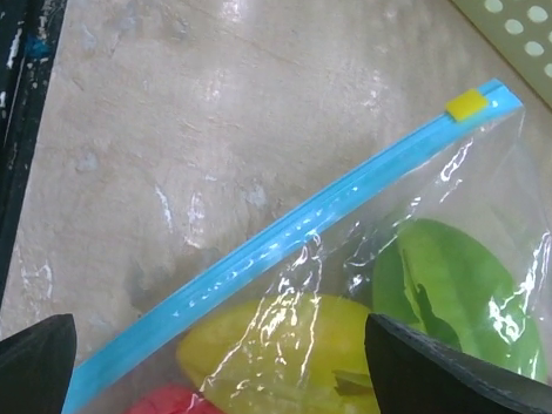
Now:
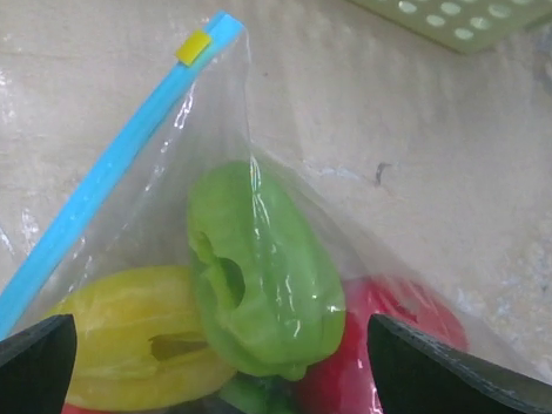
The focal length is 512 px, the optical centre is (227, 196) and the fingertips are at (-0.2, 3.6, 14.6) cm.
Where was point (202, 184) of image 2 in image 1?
[413, 234]
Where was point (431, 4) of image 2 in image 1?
out of view
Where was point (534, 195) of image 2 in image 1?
out of view
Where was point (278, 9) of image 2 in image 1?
[466, 74]
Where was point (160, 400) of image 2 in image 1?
out of view
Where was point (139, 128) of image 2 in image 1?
[386, 167]
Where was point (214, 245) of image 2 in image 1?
[432, 302]
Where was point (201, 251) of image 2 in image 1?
[414, 303]
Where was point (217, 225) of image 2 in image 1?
[435, 283]
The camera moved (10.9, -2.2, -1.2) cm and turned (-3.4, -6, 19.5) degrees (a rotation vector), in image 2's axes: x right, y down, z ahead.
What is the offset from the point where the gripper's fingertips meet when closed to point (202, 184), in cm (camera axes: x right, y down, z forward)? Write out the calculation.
In image 1: (413, 234)
Lens distortion: small
Corrected for the turn = (413, 234) rotated by (3.4, 6, -19.5) degrees = (473, 129)
Disparity in x = 473 - 202 = 271 px
Pixels from centre = 473 - 227 = 246 px
Depth = (focal length · move right - pixels from centre · move ahead) / disparity = (512 · 10.9 - 246 · (-1.2)) / 271 = (5580.8 - (-295.2)) / 271 = 5876 / 271 = 21.7 cm
Right of the camera = (x - centre x) · depth / focal length = (202 - 227) · 21.7 / 512 = -1.1 cm
Down from the camera = (y - centre y) · depth / focal length = (184 - 196) · 21.7 / 512 = -0.5 cm
Offset = (right, down, depth) - fingertips = (-1.1, -0.5, 21.7) - (-0.2, 3.6, 14.6) = (-0.9, -4.1, 7.1) cm
Would closing now pinch that exact spot? no
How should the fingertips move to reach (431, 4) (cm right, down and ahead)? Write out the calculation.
In image 1: out of view, so can't triangulate
Estimated depth ≈ 22.7 cm
Right of the camera = (x - centre x) · depth / focal length = (431 - 227) · 22.7 / 512 = 9.0 cm
Down from the camera = (y - centre y) · depth / focal length = (4 - 196) · 22.7 / 512 = -8.5 cm
Offset = (right, down, depth) - fingertips = (9.0, -8.5, 22.7) - (-0.2, 3.6, 14.6) = (9.2, -12.1, 8.1) cm
Would closing now pinch that exact spot? no
